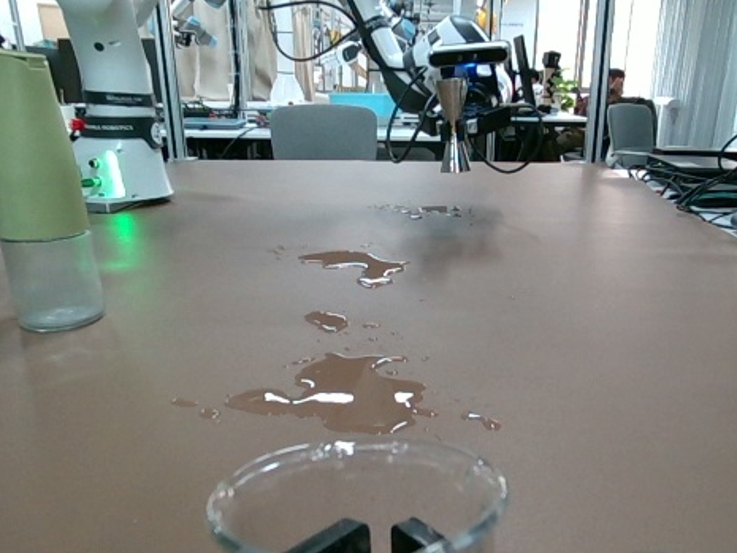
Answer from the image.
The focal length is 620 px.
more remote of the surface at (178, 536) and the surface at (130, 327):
The surface at (130, 327).
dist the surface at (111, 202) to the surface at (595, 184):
961mm.
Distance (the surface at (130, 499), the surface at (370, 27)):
892mm.
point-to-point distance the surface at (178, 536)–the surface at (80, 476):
88mm.
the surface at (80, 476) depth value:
360mm.
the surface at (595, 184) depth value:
1320mm.
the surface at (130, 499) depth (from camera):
337mm.
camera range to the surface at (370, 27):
1039mm.
